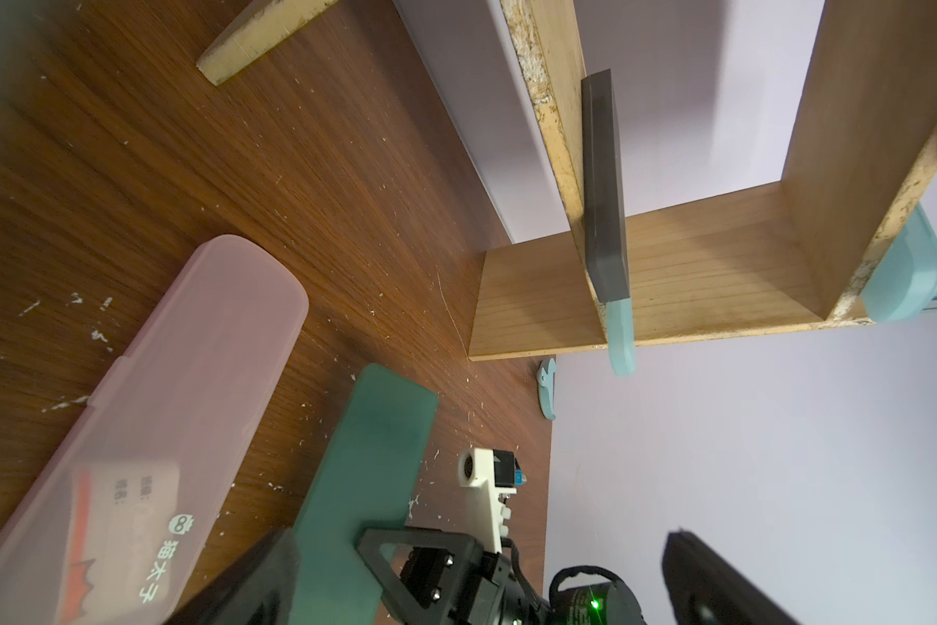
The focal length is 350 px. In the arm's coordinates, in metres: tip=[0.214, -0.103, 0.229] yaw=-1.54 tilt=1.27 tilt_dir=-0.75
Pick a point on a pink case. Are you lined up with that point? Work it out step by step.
Pink case: pixel (97, 548)
Where the gripper would land if lowered straight down: (127, 499)
Gap right in the image ≈ -0.007 m
Gap up in the image ≈ -0.019 m
Image right, in the arm's axes = (cos(yaw), sin(yaw)) = (cos(-1.54), sin(-1.54)) = (0.031, -1.000)
Image up, in the arm's axes = (-sin(yaw), cos(yaw)) = (1.000, 0.031)
Move = gap right · image right + gap up · image up = -0.007 · (0.031, -1.000) + (-0.019) · (1.000, 0.031) = (-0.019, 0.006) m
Goal = tip + move = (0.214, -0.103) + (-0.019, 0.006) = (0.195, -0.097) m
Distance to move = √((-0.019)² + 0.006²) = 0.01992 m
Lined up (within 0.02 m)? 0.01992 < 0.02, so yes
